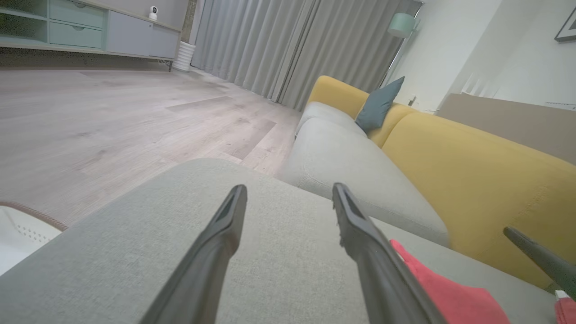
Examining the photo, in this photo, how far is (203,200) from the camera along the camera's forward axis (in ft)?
1.112

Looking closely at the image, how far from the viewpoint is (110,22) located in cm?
166.6

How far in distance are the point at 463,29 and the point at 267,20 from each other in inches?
102.80

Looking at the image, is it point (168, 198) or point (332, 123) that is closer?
point (168, 198)

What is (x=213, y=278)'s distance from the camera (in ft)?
0.209

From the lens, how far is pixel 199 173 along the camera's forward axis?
0.415 meters

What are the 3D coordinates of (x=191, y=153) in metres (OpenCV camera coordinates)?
(-0.521, -0.099, 1.192)

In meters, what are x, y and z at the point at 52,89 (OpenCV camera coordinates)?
(-1.377, -0.481, 1.211)

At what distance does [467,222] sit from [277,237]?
0.726 metres

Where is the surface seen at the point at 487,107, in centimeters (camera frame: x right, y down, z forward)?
(116.6, -37.8, 124.2)

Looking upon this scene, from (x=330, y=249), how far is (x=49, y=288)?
0.315m

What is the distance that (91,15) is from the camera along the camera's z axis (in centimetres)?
150.9

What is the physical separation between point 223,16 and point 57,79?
2.773 m

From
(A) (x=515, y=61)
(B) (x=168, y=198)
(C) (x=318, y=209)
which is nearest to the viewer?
(B) (x=168, y=198)

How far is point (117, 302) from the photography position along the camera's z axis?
0.610 ft

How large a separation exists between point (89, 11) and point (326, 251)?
2.277 metres

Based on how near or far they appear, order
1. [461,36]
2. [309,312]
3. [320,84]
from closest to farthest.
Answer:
1. [309,312]
2. [461,36]
3. [320,84]

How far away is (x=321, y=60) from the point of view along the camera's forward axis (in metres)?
3.437

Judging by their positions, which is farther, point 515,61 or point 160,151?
point 515,61

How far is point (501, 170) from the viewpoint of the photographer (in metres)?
0.673

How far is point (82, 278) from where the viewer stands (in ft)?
0.632

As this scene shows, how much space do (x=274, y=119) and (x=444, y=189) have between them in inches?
79.81
